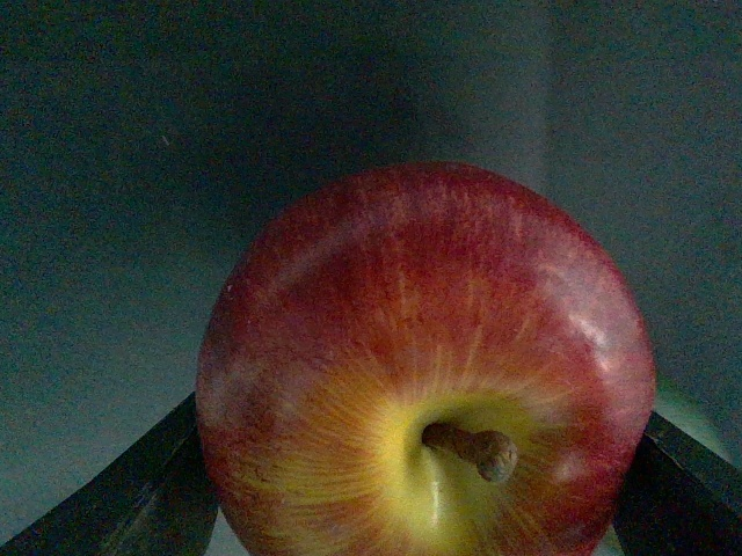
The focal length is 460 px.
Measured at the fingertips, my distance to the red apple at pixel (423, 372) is 0.038 meters.
